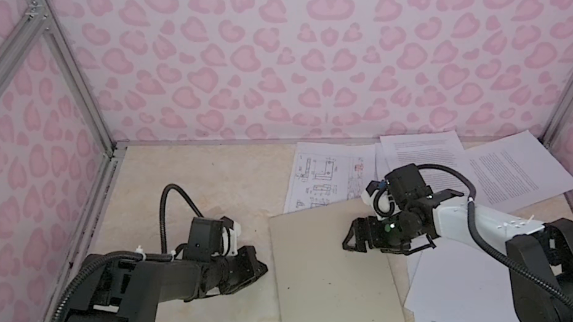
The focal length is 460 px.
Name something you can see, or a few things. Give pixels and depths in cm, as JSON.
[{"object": "right printed text sheet", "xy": [516, 171], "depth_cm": 117.0}]
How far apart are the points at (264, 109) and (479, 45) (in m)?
0.537
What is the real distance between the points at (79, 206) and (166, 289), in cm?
64.9
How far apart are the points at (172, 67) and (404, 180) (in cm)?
62.3
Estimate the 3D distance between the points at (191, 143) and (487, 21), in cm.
78.8
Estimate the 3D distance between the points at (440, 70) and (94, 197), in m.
0.919
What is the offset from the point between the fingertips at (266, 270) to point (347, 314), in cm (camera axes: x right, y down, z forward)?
16.8, 7.5, -6.9
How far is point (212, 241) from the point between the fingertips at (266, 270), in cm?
20.1
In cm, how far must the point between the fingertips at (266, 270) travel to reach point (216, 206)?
21.8
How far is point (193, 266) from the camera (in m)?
0.711
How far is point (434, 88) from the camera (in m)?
1.147
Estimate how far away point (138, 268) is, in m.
0.539
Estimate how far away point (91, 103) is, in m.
1.152
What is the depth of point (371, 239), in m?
0.876
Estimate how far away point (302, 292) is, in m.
0.932
